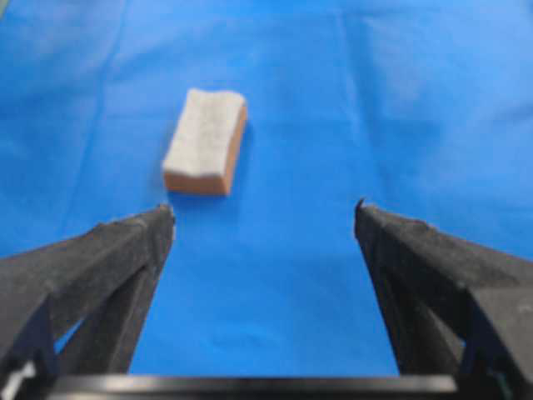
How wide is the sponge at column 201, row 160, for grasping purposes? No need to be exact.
6 cm.

